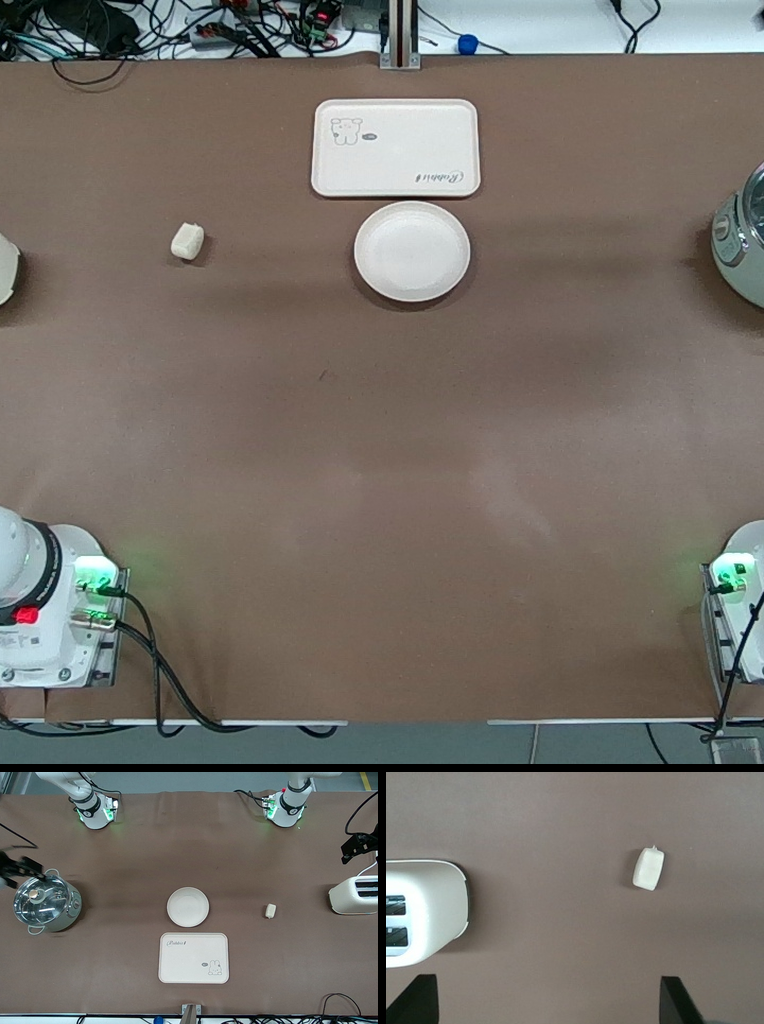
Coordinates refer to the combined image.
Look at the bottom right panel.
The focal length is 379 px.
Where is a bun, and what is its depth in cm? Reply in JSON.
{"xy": [649, 869], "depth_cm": 58.5}
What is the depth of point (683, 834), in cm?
61.7
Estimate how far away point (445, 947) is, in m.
0.652
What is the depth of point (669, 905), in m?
0.626
